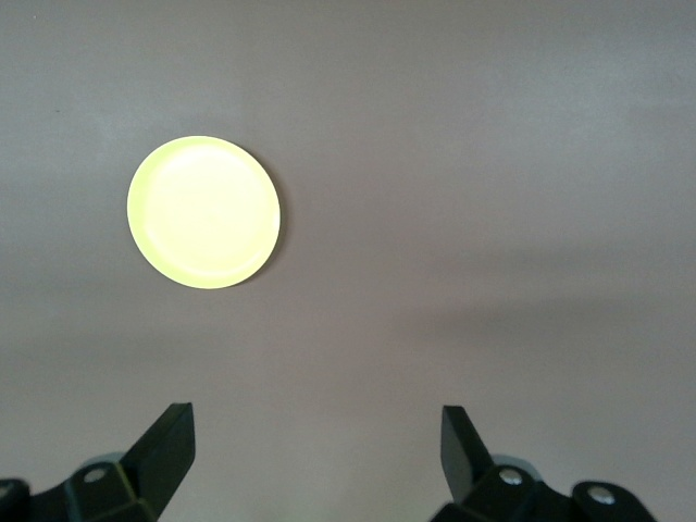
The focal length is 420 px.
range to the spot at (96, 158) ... 51.3 cm
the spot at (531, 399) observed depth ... 57.8 cm
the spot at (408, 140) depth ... 51.1 cm
